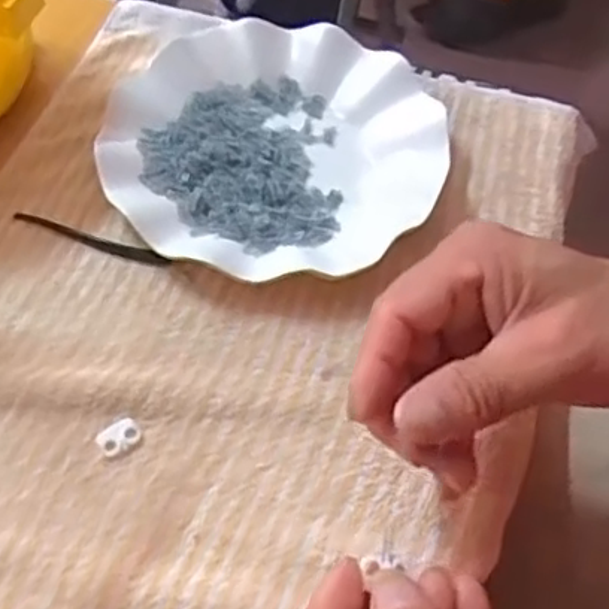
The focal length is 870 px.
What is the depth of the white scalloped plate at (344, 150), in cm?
47.6
